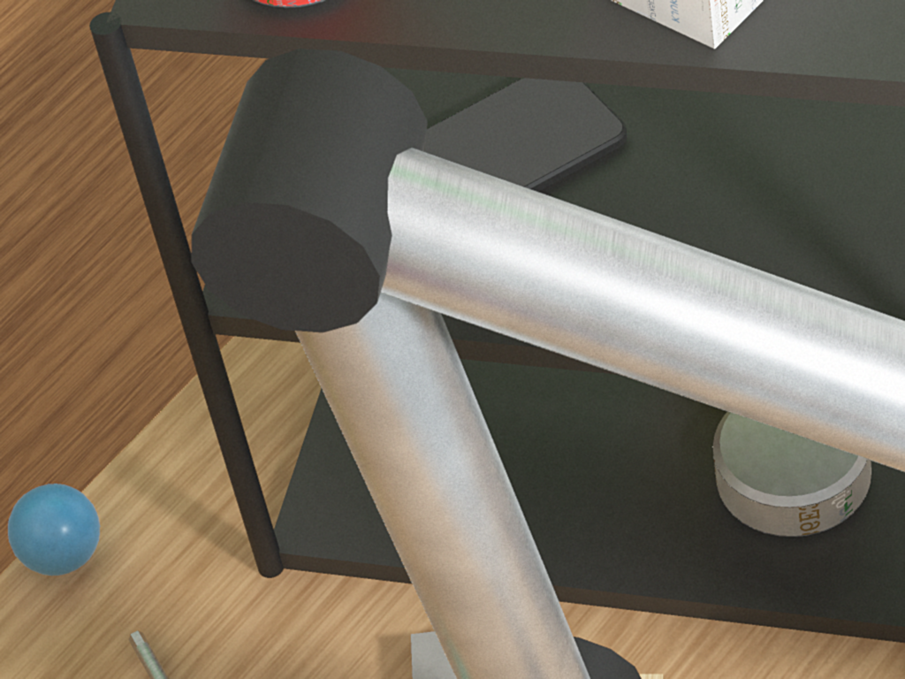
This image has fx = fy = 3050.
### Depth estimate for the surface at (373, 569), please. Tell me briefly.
Close to 169 cm.

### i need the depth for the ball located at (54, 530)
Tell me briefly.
Somewhere near 169 cm.

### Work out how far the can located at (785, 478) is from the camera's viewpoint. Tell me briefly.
About 164 cm from the camera.

